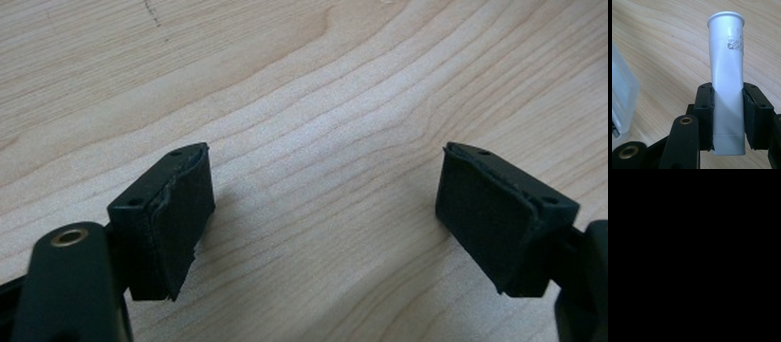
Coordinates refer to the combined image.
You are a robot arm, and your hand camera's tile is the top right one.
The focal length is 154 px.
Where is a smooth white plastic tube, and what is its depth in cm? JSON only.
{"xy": [727, 78], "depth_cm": 9.4}
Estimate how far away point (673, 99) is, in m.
0.171
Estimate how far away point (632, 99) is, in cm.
17.1
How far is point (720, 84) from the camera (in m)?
0.094
